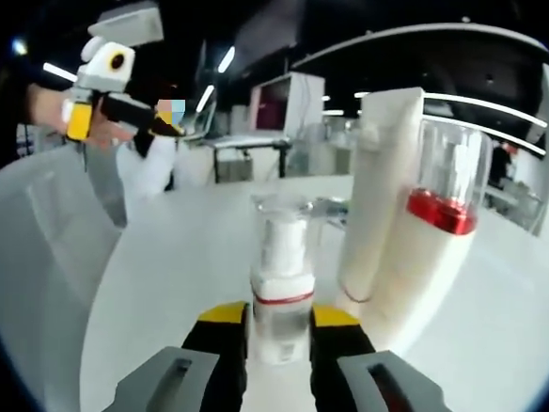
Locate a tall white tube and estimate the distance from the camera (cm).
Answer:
(381, 203), 11.1 cm

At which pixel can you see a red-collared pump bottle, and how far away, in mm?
[428,250], 71 mm

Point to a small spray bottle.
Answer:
(281,288)

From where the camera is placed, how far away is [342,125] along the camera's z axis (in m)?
4.721

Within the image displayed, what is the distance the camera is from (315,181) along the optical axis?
655mm

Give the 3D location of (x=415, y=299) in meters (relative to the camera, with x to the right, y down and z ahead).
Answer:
(0.073, 0.048, 0.077)

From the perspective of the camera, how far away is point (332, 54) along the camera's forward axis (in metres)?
3.107

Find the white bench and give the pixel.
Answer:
(183,288)

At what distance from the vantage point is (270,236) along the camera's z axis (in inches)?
3.17

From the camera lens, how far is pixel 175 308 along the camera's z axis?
0.511 ft

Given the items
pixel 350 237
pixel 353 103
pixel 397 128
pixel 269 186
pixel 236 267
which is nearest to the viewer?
pixel 397 128

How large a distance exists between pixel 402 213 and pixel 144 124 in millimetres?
281

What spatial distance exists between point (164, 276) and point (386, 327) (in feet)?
0.738

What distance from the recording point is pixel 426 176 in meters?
0.083

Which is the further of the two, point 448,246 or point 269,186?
point 269,186

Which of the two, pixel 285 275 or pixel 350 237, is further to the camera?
pixel 350 237

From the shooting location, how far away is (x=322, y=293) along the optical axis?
18.5cm

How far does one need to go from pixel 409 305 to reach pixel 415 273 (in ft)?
0.066

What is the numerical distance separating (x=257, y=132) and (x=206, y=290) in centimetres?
75.2

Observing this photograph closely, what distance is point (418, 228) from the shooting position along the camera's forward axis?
0.251 ft

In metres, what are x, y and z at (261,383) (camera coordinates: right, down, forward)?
(-0.010, 0.122, 0.097)
